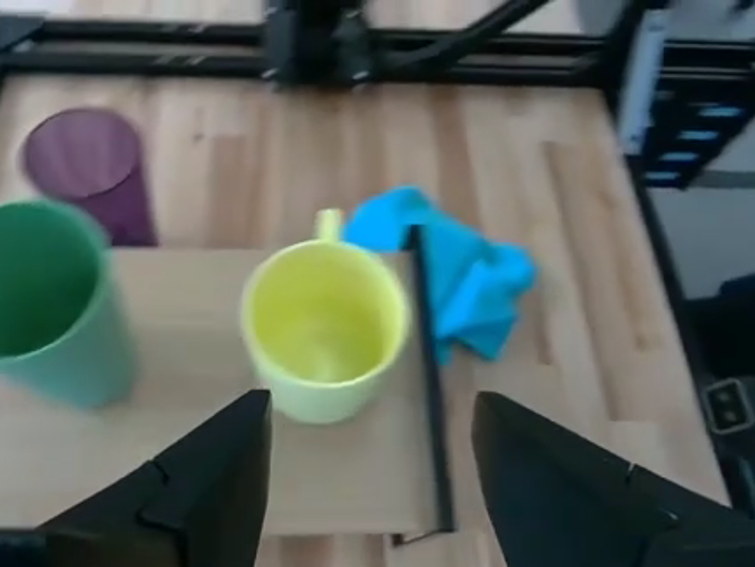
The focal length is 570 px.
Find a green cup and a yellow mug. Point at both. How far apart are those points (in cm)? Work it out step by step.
Green cup: pixel (20, 309), depth ~ 31.8 cm
Yellow mug: pixel (323, 301), depth ~ 34.4 cm
Difference in the image plane ~ 17.0 cm
Depth difference = 34.4 - 31.8 = 2.6 cm
Distance = sqrt(difference in the image plane**2 + depth difference**2) = sqrt(17.0**2 + 2.6**2) = 17.2 cm
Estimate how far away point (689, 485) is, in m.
0.512
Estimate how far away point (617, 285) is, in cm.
59.3
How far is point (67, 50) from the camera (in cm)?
68.4
